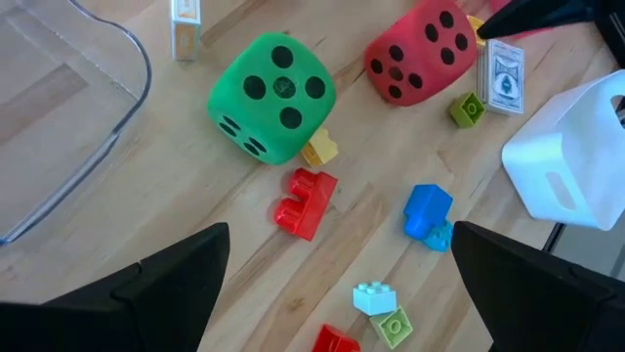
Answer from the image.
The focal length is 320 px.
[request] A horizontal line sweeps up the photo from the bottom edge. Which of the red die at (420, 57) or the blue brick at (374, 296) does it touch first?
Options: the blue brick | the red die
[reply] the blue brick
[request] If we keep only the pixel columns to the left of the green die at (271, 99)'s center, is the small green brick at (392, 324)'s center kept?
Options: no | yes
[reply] no
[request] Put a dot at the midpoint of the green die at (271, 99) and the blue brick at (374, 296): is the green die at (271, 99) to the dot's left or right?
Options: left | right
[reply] left
